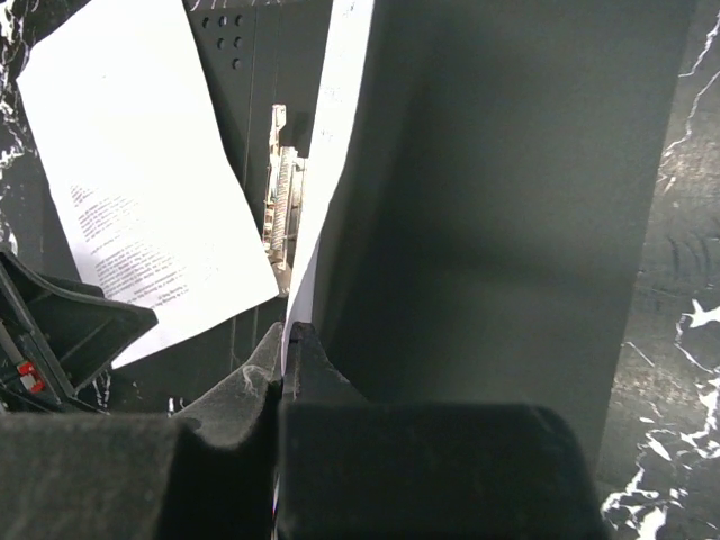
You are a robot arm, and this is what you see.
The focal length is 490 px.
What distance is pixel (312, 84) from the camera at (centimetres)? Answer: 32.8 centimetres
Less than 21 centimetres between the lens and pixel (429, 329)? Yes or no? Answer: no
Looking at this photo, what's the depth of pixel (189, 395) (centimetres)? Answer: 39.8 centimetres
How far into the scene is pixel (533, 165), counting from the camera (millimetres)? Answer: 285 millimetres
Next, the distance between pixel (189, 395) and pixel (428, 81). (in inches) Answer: 11.9 inches
